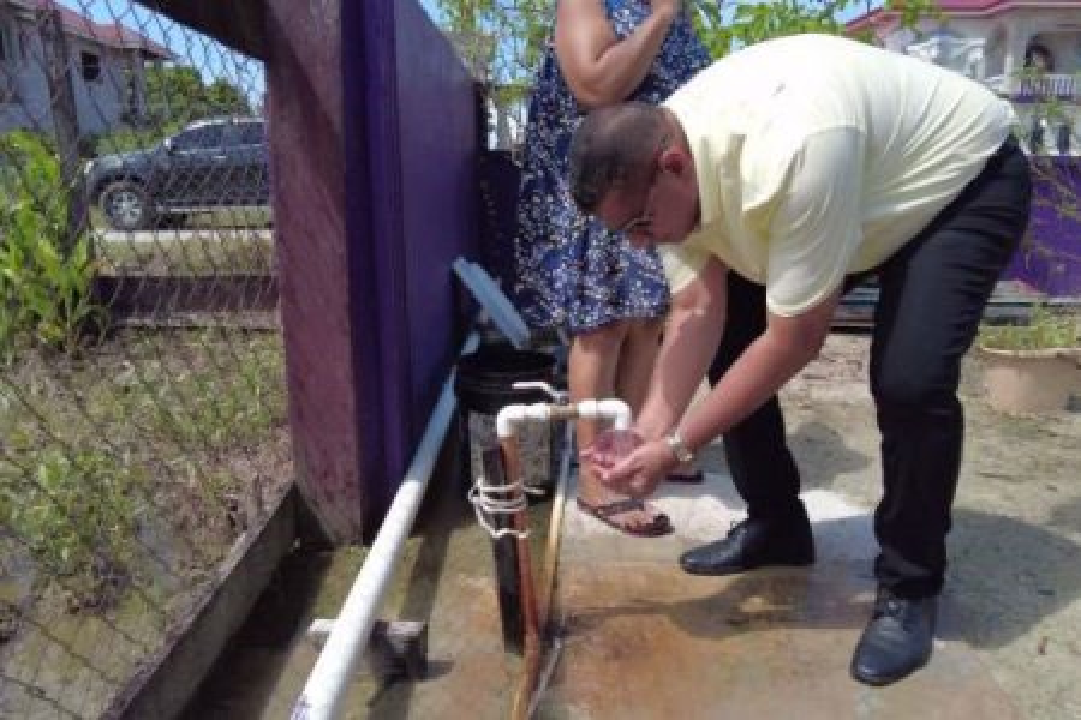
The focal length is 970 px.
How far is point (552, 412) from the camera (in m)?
1.909
